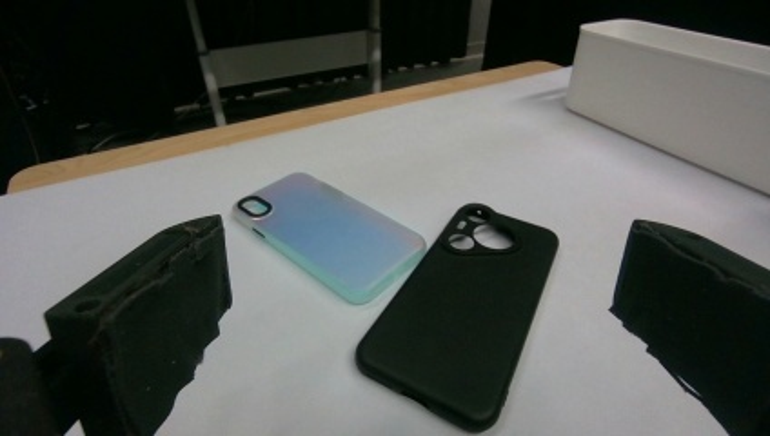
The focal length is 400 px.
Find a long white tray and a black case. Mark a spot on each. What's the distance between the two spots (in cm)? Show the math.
Long white tray: at (674, 100), depth ≈ 37.9 cm
Black case: at (463, 309), depth ≈ 22.9 cm
Gap across the image ≈ 28.8 cm
Depth gap = 37.9 - 22.9 = 15.0 cm
Distance = sqrt(gap across the image^2 + depth gap^2) = sqrt(28.8^2 + 15.0^2) = 32.5 cm
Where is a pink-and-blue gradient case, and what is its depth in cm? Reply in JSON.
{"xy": [331, 235], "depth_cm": 28.9}
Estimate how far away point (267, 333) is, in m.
0.225
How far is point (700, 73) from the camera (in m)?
0.354
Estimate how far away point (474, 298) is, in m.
0.235
